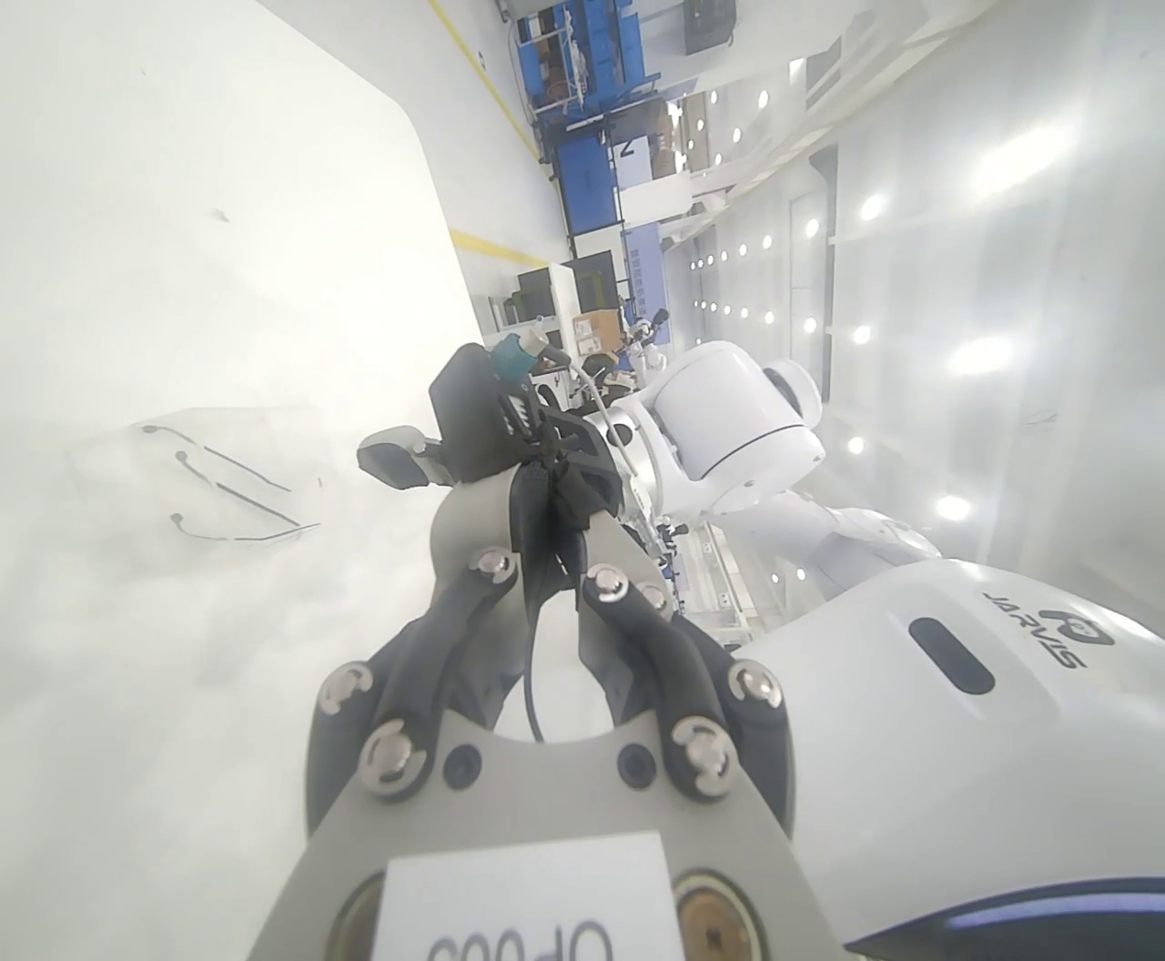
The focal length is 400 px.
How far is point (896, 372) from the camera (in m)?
4.528
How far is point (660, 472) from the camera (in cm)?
23.4
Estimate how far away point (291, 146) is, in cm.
38.5
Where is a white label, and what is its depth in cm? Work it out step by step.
Position in the image: (592, 899)
Edges: (383, 896), (672, 896)
Span in pixels = 672 − 383 = 289 px
True span ≈ 3.2 cm
Depth = focal length × true span ÷ span in pixels = 400 × 3.2 ÷ 289 = 4.4 cm
